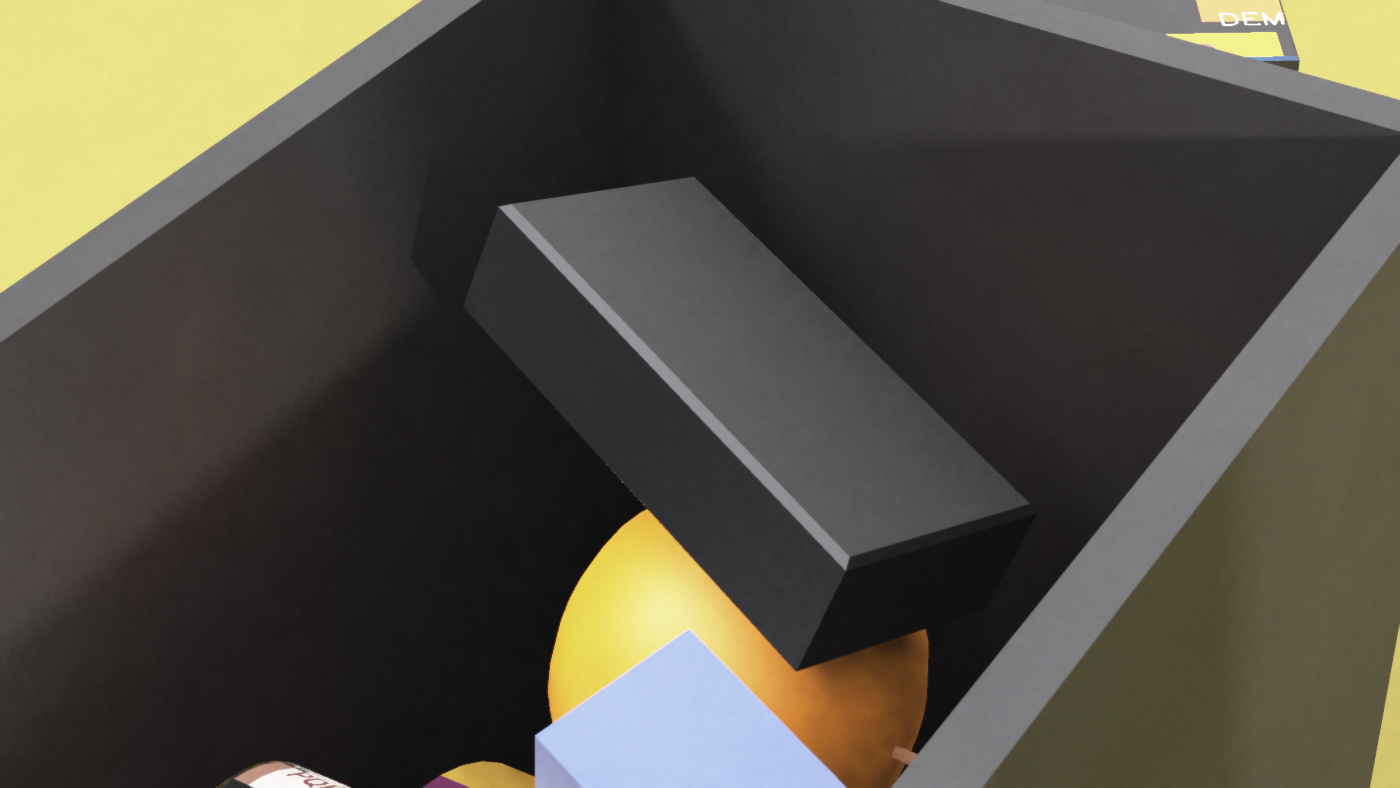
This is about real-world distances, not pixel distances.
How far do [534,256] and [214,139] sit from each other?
44.1 cm

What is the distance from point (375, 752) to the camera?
23.32 inches

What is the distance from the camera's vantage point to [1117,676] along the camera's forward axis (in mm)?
395

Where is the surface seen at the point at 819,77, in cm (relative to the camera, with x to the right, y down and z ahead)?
(2.5, -6.7, 55.6)

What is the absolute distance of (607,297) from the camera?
19.09 inches

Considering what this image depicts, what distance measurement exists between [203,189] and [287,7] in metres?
0.515

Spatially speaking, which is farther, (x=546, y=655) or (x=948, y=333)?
(x=546, y=655)

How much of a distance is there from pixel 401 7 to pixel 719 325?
518 mm

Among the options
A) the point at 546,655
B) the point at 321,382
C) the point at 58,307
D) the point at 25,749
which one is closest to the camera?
the point at 58,307

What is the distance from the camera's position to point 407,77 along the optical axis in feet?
1.705

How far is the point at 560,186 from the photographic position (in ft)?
1.909

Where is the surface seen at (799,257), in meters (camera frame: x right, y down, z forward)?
(0.022, -0.030, 0.588)

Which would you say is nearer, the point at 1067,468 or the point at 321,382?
the point at 321,382

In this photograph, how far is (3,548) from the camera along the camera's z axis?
462mm

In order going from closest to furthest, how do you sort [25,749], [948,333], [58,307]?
[58,307], [25,749], [948,333]

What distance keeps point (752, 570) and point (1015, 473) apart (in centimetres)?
13.8

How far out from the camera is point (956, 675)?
0.634 m

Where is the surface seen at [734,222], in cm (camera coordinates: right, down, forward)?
(0.7, -3.4, 52.2)

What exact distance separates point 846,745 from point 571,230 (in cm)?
10.9

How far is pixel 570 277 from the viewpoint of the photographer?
0.488 m

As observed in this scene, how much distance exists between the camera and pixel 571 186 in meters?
0.586

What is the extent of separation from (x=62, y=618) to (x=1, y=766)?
0.095 ft
